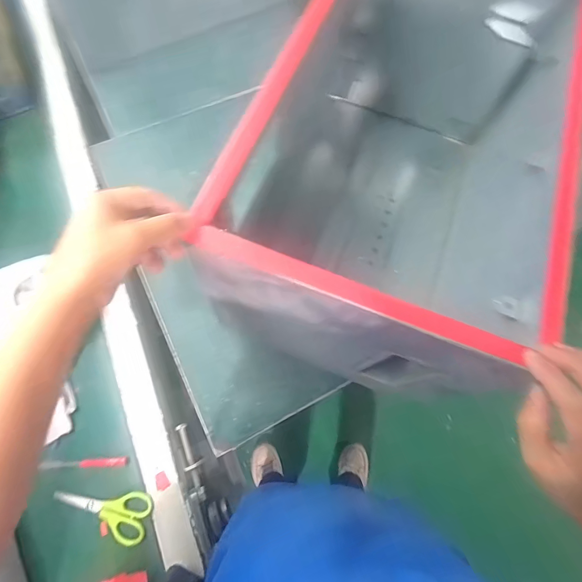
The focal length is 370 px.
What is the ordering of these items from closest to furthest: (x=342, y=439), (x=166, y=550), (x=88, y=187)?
(x=166, y=550) < (x=88, y=187) < (x=342, y=439)

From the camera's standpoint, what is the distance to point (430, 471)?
1.48 metres

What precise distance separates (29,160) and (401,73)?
0.77 metres

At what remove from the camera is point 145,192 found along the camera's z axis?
26.7 cm

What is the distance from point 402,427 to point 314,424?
467mm

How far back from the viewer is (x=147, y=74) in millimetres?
844

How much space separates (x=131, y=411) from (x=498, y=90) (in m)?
0.74

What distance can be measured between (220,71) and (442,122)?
0.54 metres

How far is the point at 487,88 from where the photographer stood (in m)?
0.59

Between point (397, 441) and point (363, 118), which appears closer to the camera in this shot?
point (363, 118)

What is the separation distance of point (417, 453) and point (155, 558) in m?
1.24

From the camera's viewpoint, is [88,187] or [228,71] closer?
[88,187]

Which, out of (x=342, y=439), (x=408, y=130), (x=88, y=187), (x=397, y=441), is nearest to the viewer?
(x=88, y=187)

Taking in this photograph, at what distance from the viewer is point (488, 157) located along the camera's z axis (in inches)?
22.48

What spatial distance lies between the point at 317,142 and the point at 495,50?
0.972 ft

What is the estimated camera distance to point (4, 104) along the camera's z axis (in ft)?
2.24

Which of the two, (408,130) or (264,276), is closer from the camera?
(264,276)

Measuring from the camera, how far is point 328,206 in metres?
0.64

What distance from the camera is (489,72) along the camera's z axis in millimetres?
571

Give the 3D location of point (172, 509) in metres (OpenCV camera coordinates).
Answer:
(-0.154, 0.283, 0.496)

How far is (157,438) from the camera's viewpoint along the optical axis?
518mm

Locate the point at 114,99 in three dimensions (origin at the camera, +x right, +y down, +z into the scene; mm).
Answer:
(-420, -457, 848)

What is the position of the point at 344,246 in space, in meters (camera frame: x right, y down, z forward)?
(0.092, -0.077, 0.636)
